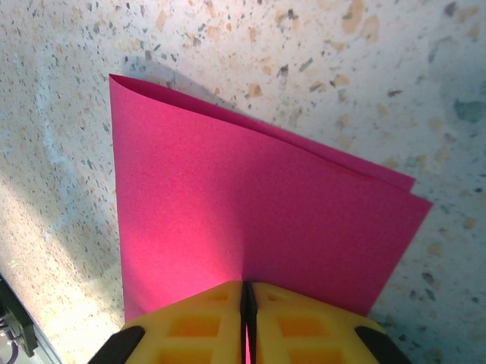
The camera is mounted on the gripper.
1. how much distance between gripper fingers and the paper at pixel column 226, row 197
About 33 mm
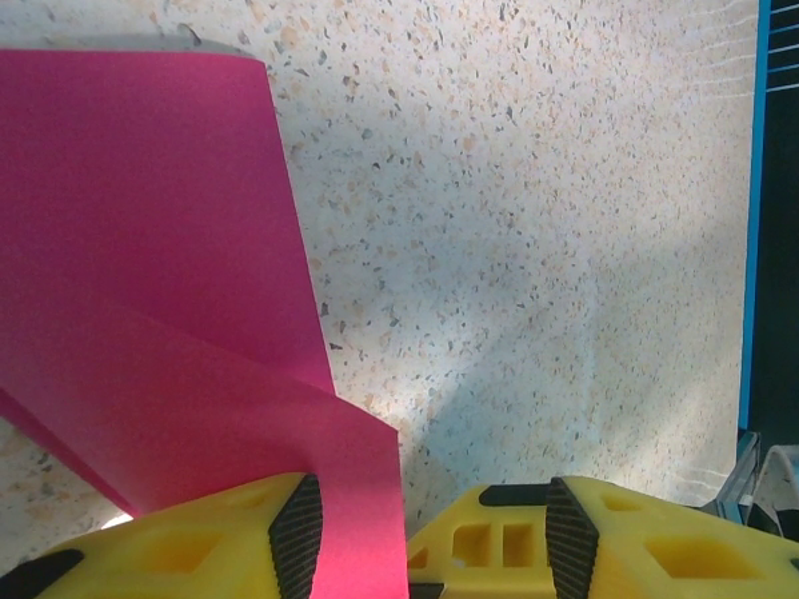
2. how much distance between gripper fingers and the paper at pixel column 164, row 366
About 52 mm
